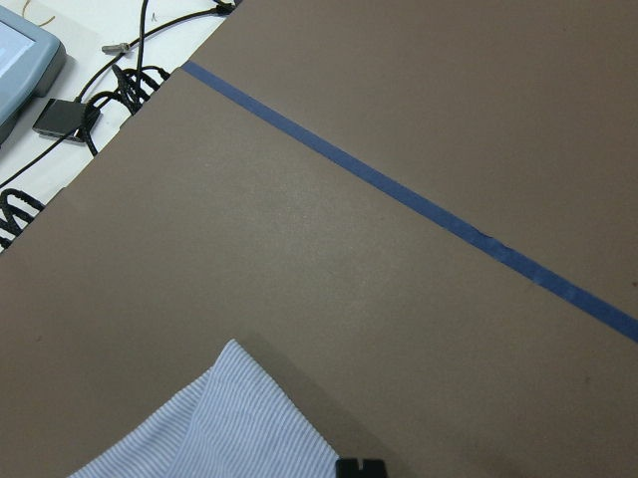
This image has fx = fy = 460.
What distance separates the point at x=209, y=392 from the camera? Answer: 10.0 in.
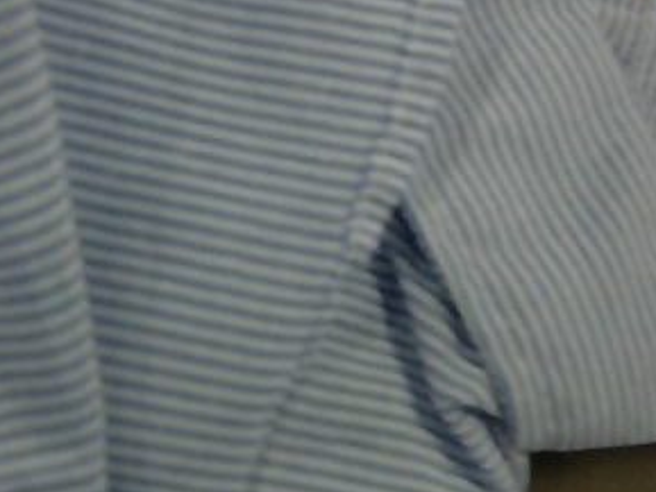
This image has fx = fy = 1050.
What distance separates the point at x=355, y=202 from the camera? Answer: 6.1 in.
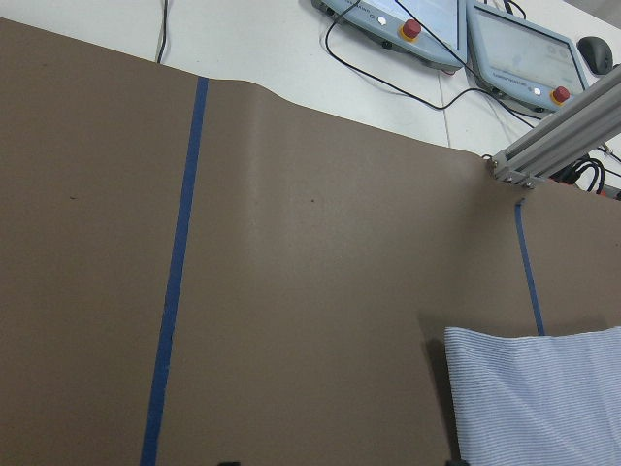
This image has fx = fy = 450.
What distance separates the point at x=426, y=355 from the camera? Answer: 17.0 in.
